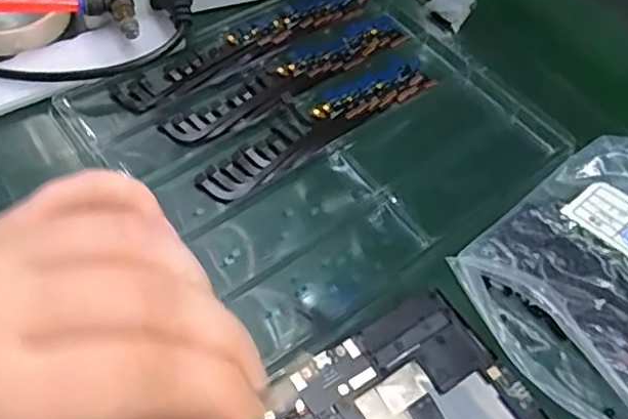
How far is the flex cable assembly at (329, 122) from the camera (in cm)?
40.0
